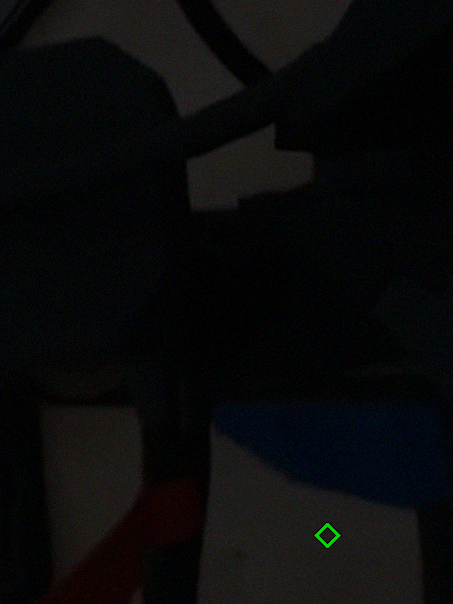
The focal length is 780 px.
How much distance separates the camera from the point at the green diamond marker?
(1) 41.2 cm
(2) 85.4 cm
(1)
